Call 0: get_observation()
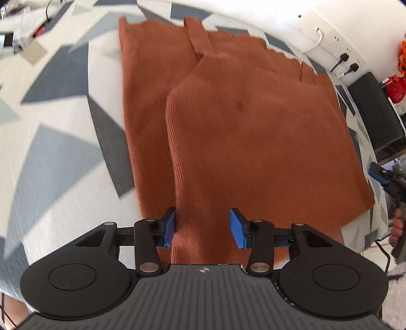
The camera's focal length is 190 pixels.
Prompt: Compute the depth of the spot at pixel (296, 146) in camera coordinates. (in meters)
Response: 0.245

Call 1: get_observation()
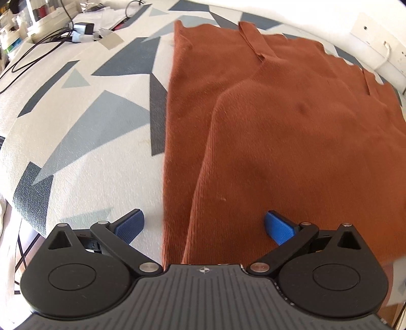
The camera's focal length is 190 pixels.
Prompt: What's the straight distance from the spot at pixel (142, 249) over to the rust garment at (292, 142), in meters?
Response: 0.168

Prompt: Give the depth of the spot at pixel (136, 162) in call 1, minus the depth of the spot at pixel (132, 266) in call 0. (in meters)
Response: 0.036

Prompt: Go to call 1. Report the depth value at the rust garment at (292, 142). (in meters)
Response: 0.169

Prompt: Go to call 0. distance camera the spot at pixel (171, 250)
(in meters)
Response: 0.145

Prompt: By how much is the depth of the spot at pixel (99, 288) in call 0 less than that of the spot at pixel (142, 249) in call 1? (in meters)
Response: 0.098

